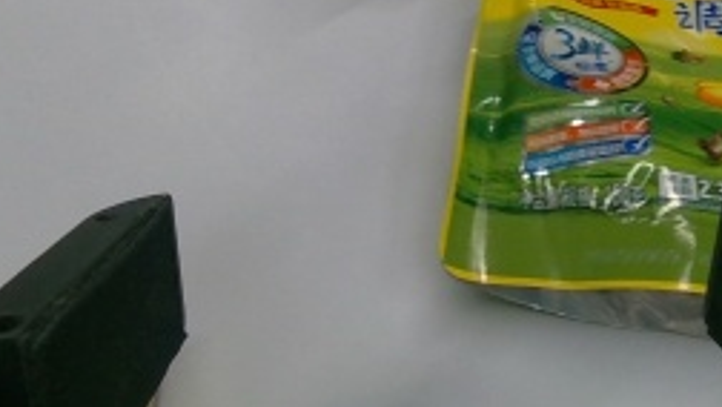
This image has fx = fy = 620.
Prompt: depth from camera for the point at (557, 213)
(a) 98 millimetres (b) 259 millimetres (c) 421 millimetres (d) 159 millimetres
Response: (d)

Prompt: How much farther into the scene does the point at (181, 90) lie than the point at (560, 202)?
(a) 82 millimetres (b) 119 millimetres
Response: (a)

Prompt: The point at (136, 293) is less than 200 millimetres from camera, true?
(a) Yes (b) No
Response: (a)

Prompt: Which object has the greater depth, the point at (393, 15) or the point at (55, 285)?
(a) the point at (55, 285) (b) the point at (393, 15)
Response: (b)

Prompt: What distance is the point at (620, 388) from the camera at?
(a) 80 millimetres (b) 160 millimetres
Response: (b)

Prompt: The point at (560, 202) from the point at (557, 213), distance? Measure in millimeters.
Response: 4 millimetres

